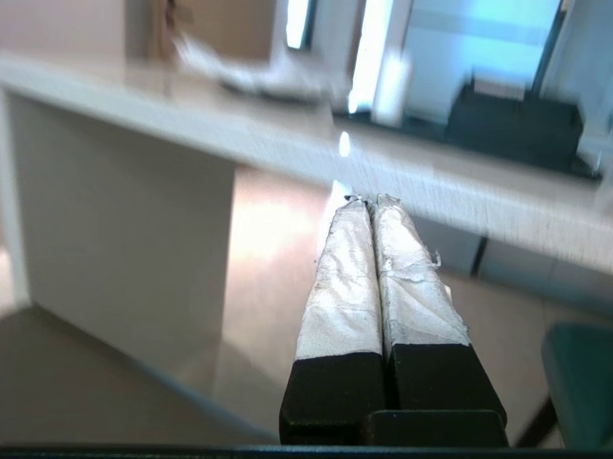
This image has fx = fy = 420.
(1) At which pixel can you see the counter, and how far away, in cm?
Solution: (433, 185), 38.8 cm
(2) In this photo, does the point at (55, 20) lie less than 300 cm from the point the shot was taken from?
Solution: yes
